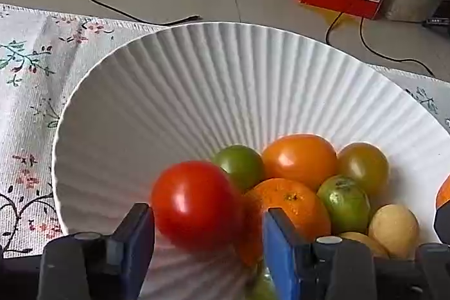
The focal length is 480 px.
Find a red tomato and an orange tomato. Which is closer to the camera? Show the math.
Red tomato: pixel (195, 202), depth ≈ 16.1 cm
Orange tomato: pixel (305, 158), depth ≈ 21.5 cm
Depths: 16.1 < 21.5
Closer to the camera: red tomato
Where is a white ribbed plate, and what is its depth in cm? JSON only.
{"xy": [184, 92], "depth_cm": 24.0}
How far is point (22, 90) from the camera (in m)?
0.241
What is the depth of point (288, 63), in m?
0.270
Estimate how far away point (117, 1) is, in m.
0.963
